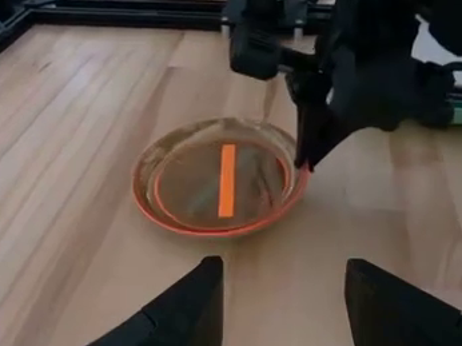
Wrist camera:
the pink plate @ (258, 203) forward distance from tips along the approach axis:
24.8 centimeters
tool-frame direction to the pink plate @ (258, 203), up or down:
down
